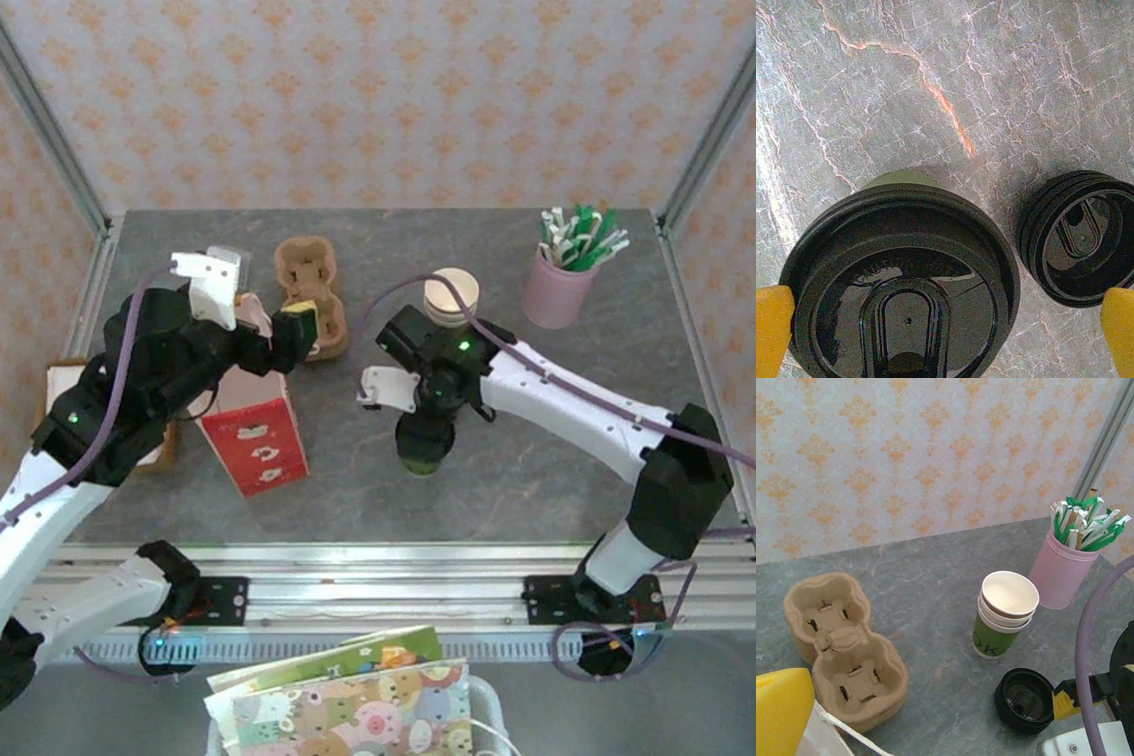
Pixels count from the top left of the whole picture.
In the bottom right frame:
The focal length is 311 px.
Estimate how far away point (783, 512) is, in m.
0.57
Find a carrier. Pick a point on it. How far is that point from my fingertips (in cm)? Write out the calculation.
Where the fingertips would meet: pixel (962, 682), depth ≈ 9.4 cm
Carrier: pixel (844, 653), depth ≈ 40.6 cm
Ahead = object depth - fingertip depth = 40.6 - 9.4 = 31.2 cm
Right of the fingertips ≈ -15.1 cm
Down from the fingertips ≈ 7.9 cm
Total distance = sqrt(ahead^2 + right^2 + down^2) = sqrt(31.2^2 + (-15.1)^2 + 7.9^2) = 35.6 cm
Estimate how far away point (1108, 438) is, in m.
0.79
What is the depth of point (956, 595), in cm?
63.9
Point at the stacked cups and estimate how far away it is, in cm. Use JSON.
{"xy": [1005, 618], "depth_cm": 44.5}
